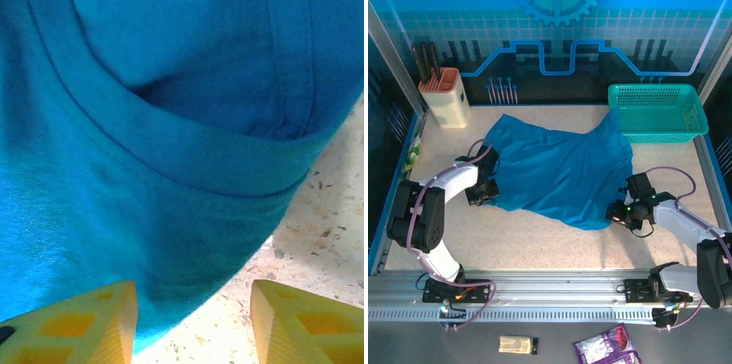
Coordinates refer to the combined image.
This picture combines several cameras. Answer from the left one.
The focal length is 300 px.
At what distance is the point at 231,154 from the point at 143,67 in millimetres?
42

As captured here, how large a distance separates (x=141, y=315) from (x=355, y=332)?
67mm

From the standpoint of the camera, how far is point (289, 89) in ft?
0.279

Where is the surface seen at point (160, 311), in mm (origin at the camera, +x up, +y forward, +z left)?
(-44, 101, 7)

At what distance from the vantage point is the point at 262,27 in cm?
8.4

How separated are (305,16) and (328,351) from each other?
81mm

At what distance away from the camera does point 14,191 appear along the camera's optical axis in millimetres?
106

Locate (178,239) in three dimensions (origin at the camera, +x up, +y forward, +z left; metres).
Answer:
(-0.018, 0.090, 0.001)

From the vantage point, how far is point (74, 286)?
4.40 inches

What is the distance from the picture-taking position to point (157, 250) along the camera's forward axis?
0.093m

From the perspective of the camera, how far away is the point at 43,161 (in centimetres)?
10.6

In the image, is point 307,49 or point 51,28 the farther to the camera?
point 51,28

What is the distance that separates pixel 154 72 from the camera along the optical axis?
0.096 m

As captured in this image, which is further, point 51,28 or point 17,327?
point 51,28

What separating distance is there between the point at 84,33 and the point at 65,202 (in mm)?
59

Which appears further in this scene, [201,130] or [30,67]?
[30,67]

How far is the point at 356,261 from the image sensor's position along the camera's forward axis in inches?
3.72
